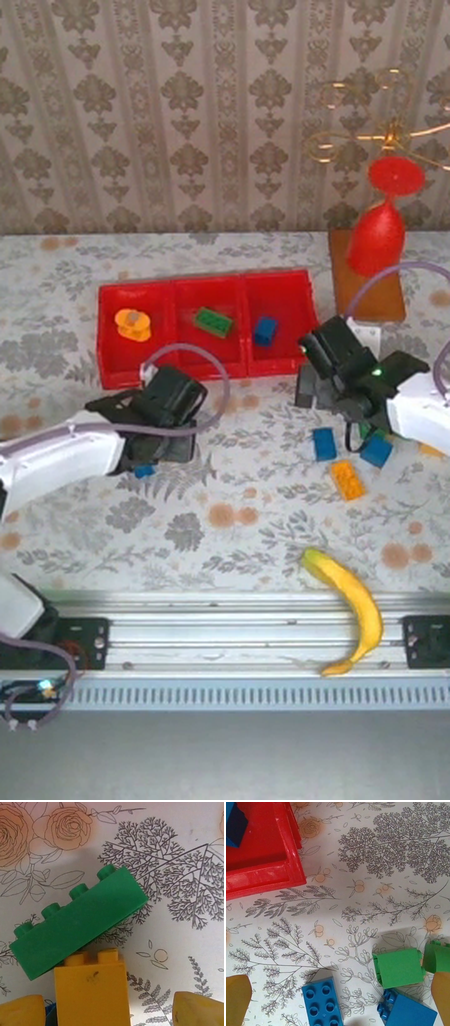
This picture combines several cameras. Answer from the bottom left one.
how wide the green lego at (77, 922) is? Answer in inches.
0.8
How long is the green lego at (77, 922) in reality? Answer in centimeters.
6.3
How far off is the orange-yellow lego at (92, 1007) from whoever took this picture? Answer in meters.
0.105
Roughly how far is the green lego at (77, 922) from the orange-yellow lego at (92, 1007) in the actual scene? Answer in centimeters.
3.7
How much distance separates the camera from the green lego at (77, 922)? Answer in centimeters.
10.7
